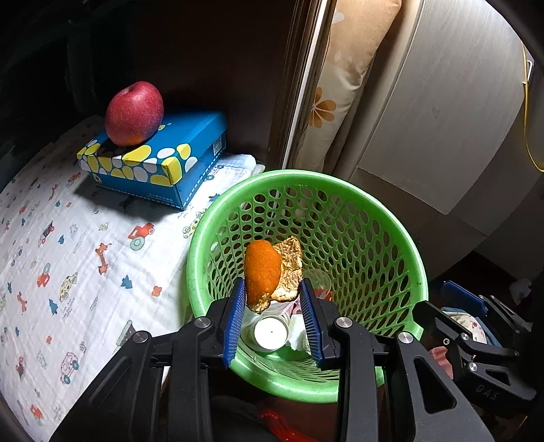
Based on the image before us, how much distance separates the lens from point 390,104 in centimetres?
37.4

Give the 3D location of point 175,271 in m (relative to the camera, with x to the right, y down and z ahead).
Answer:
(-0.110, 0.046, 0.220)

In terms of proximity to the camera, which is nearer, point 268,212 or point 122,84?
point 268,212

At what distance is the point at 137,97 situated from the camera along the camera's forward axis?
17.8 cm

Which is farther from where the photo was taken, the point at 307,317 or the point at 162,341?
the point at 307,317

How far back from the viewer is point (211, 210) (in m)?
0.213

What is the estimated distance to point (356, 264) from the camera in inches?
12.97

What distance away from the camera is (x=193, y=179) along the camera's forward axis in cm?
27.4

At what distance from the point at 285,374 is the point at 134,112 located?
0.333 meters

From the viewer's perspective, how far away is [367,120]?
1.656 ft

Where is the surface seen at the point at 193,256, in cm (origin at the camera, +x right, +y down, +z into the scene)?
(-7.0, 2.3, 18.0)

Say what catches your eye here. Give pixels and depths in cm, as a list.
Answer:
- orange peel (263, 271): 11.9 cm
- green perforated basket (401, 238): 24.3 cm
- pillow (340, 85): 44.3 cm
- blue patterned box (159, 159): 20.5 cm
- red apple (134, 112): 18.1 cm

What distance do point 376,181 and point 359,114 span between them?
0.256m

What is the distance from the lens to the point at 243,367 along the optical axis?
133 mm

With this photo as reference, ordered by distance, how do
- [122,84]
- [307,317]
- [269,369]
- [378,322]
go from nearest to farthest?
[307,317] → [269,369] → [378,322] → [122,84]

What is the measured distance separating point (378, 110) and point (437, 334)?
52.4cm

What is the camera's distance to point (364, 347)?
0.199ft
